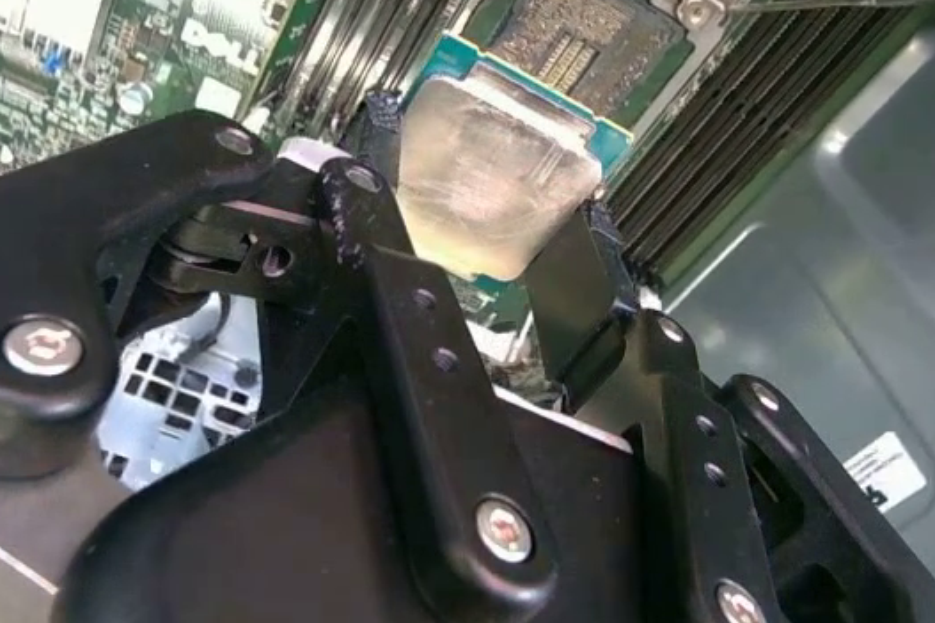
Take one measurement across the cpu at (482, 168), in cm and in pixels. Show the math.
Actual span ≈ 4.1 cm
Endpoints: (401, 121), (567, 218)
Span in pixels = √((567 - 401)² + (218 - 121)²) = 192 px
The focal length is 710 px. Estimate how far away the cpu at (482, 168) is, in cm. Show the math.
Distance = focal length × actual span / span in pixels = 710 × 4.1 / 192 = 15.2 cm
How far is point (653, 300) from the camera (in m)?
0.265
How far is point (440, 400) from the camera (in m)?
0.073
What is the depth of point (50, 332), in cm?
6.2
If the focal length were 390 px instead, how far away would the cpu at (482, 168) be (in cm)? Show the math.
Distance = focal length × actual span / span in pixels = 390 × 4.1 / 192 = 8.3 cm
